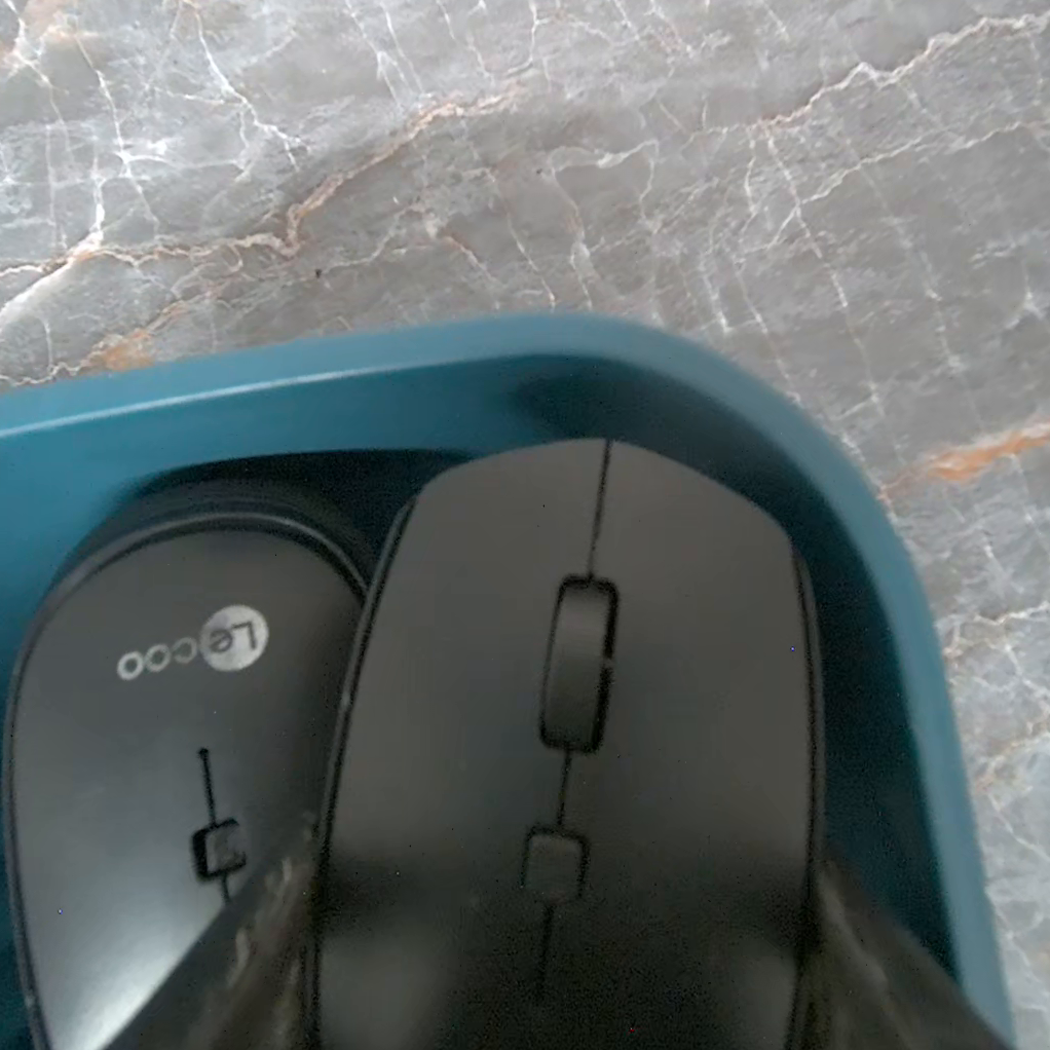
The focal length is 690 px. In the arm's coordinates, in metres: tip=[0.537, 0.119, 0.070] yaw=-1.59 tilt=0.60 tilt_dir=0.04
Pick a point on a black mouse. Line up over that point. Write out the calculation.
Black mouse: at (573, 648)
Where the gripper would land: (566, 848)
Error right in the picture ≈ 0.001 m
Error up in the picture ≈ 0.027 m
Picture right, in the arm's axes = (cos(yaw), sin(yaw)) = (cos(-1.59), sin(-1.59)) = (-0.019, -1.000)
Picture up, in the arm's axes = (-sin(yaw), cos(yaw)) = (1.000, -0.019)
Move = error right × picture right + error up × picture up = 0.001 × (-0.019, -1.000) + 0.027 × (1.000, -0.019) = (0.027, -0.002) m
Goal = tip + move = (0.537, 0.119) + (0.027, -0.002) = (0.564, 0.117) m
Length of the move = √(0.027² + (-0.002)²) = 0.027 m
Lined up already (within 0.02 m)? 0.027 ≥ 0.02, so no
